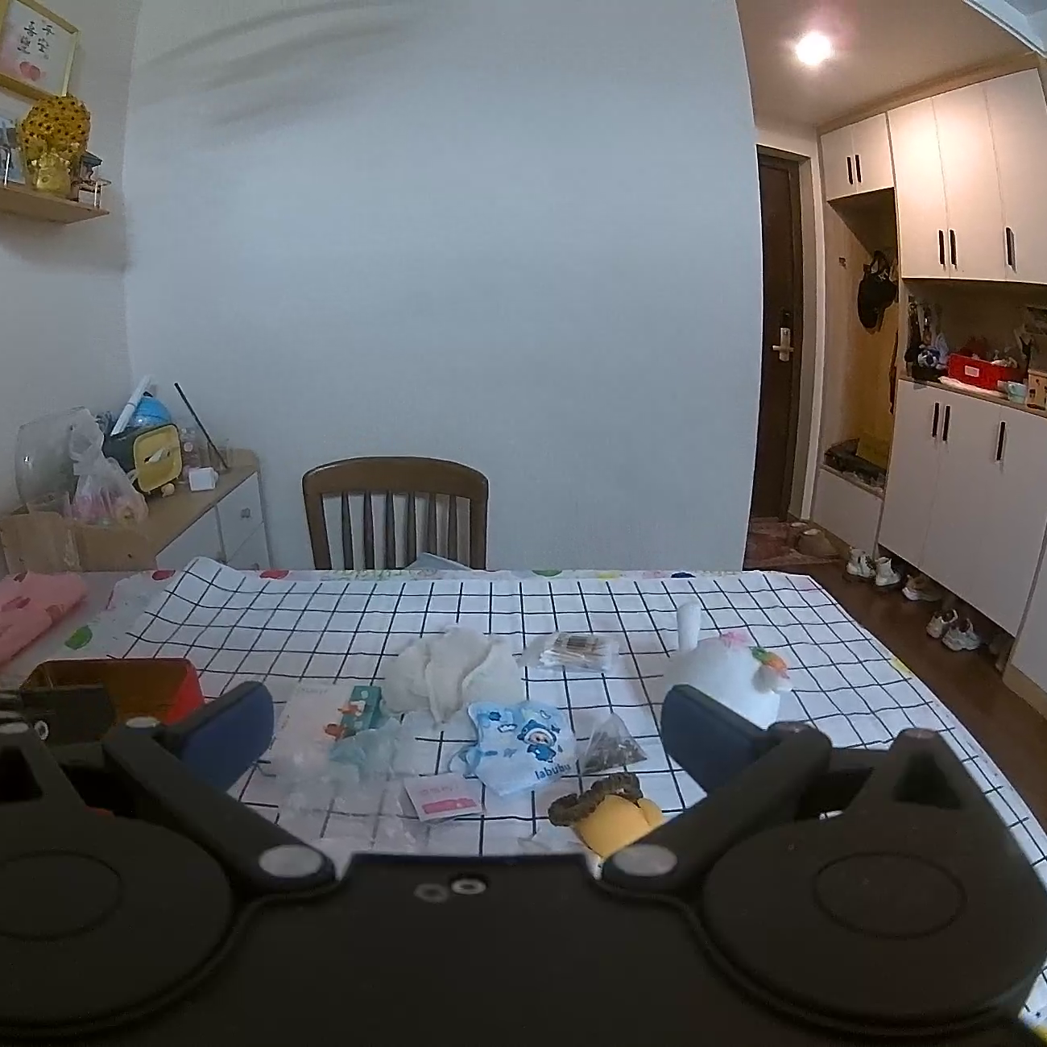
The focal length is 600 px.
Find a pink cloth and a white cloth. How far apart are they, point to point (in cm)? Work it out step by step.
Pink cloth: pixel (15, 612), depth ≈ 67.5 cm
White cloth: pixel (440, 674), depth ≈ 54.2 cm
Gap in the image plane ≈ 62.8 cm
Depth gap = 67.5 − 54.2 = 13.3 cm
Distance = √(gap in the image plane² + depth gap²) = √(62.8² + 13.3²) = 64.2 cm
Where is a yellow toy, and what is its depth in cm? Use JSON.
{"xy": [610, 816], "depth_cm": 36.7}
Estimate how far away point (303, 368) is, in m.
1.359
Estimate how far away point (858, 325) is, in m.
2.622
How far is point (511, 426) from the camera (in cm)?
142.4
